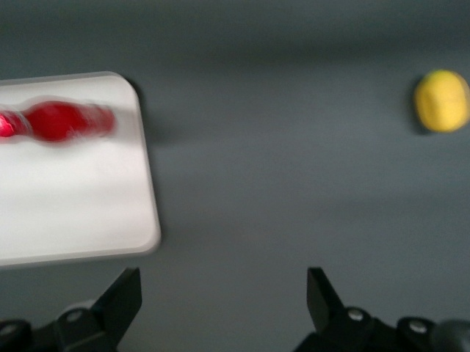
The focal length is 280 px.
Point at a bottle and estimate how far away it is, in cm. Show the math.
Pixel: (49, 121)
Edge pixels: (58, 101), (58, 141)
Span in the image = 141 - 101 = 40 px
Physical span ≈ 3.9 cm
Depth = focal length · physical span / span in the image = 280 · 3.9 / 40 = 27.3 cm
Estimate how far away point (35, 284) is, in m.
0.449
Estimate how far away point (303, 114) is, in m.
0.410
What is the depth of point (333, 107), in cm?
41.0
